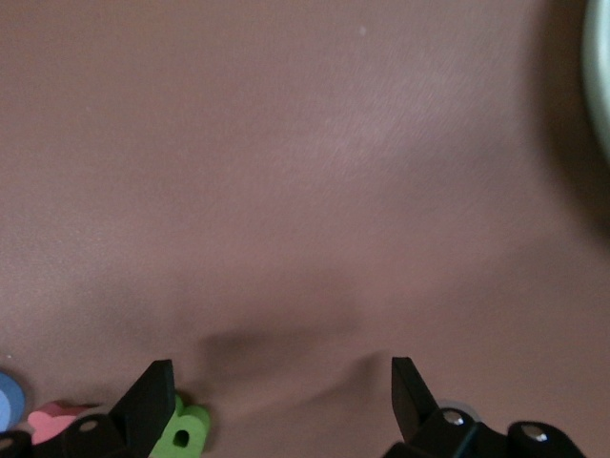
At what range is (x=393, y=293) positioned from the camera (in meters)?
0.164

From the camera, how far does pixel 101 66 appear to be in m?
0.158

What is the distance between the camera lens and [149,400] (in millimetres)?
125

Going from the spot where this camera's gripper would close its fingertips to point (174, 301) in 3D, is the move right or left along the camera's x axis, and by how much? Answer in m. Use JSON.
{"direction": "left", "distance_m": 0.047}

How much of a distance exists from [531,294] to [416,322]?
0.177 ft

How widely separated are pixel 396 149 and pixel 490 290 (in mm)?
76

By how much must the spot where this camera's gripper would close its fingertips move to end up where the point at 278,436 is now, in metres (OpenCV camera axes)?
(-0.002, 0.033, 0.001)

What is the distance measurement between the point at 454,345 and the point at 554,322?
0.048 metres

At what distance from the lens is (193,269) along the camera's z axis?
16.1 cm

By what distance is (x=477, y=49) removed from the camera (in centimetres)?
16.2

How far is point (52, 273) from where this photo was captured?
0.159 meters

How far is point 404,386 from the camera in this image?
12.6 cm

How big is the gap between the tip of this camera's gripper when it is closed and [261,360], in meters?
0.010

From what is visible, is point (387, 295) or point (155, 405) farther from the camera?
point (387, 295)

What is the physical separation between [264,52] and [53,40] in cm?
9.0

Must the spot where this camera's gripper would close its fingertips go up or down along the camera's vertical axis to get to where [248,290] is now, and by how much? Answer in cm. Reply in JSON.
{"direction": "up", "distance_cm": 3.3}

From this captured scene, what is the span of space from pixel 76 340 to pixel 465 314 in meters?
0.173

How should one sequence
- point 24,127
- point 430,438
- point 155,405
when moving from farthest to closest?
point 24,127
point 155,405
point 430,438

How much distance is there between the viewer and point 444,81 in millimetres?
163

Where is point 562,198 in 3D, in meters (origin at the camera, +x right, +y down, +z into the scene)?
(0.114, -0.014, 0.163)

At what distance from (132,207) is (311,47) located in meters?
0.105

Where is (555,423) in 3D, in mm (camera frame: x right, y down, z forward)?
(114, 89, 169)

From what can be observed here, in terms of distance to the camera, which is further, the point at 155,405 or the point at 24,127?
the point at 24,127

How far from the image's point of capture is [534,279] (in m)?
0.166

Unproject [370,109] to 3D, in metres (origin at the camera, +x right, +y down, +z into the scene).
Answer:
(0.028, -0.053, 0.162)

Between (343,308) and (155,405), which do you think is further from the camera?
(343,308)

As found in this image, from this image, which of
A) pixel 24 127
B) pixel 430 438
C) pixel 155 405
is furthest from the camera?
pixel 24 127
